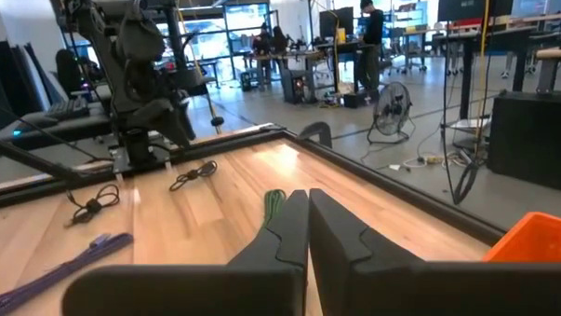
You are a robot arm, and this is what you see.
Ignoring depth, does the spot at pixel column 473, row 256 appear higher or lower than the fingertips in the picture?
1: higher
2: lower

2

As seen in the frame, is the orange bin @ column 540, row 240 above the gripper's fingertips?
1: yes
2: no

2

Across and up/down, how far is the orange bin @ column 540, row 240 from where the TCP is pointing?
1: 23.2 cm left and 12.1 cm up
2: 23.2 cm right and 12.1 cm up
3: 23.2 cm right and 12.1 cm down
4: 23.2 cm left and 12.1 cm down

3

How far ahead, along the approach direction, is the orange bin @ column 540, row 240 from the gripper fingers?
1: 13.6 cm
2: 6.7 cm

1

